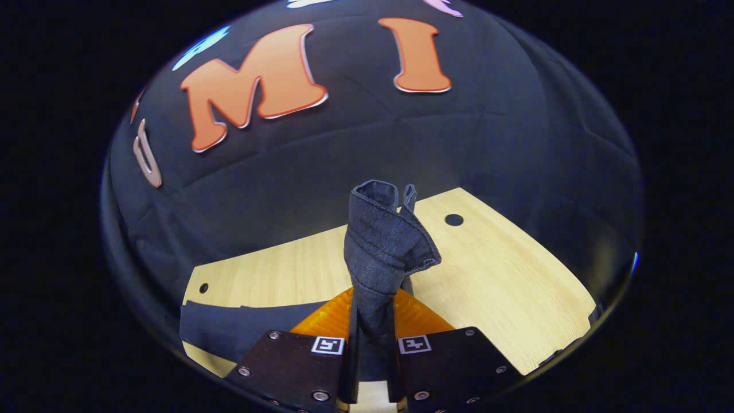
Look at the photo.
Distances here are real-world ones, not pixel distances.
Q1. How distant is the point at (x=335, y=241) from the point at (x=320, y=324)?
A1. 16.7 in.

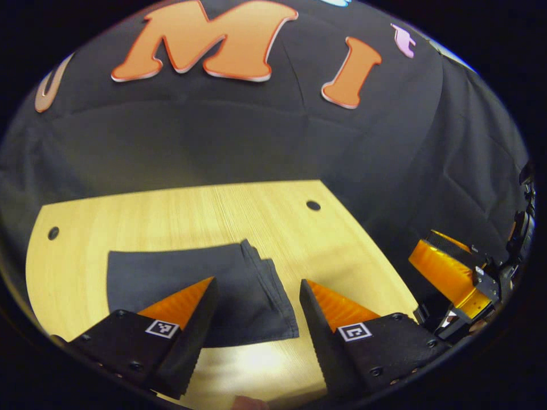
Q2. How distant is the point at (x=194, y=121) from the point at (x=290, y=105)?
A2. 9.8 in.

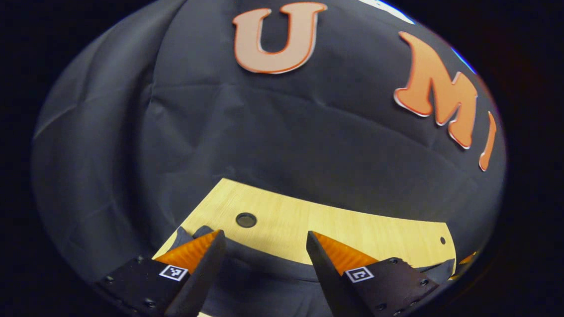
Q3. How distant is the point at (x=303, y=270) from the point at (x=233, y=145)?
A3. 19.5 in.

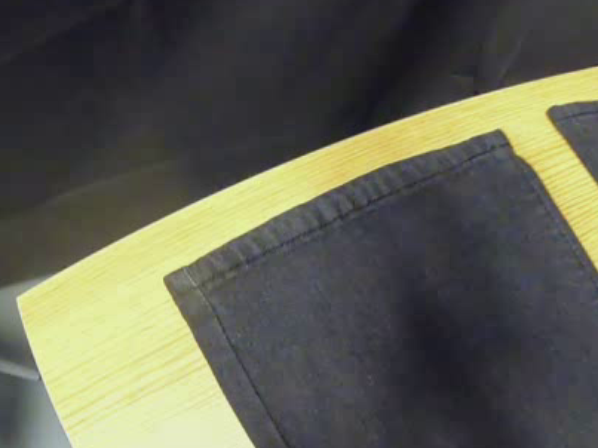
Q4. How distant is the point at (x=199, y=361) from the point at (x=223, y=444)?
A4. 2.0 in.

